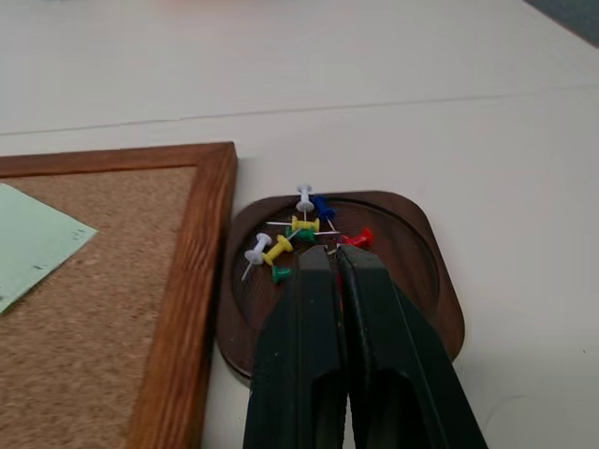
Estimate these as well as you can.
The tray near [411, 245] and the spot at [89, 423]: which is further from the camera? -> The tray near [411, 245]
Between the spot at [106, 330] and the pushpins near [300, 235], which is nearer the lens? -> The spot at [106, 330]
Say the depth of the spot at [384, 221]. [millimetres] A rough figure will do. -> About 170 millimetres
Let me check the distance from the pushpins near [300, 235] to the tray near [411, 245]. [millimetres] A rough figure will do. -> About 48 millimetres
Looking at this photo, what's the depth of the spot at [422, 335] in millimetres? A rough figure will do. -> About 66 millimetres
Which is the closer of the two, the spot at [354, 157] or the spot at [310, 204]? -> The spot at [310, 204]
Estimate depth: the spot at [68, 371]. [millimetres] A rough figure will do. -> About 125 millimetres
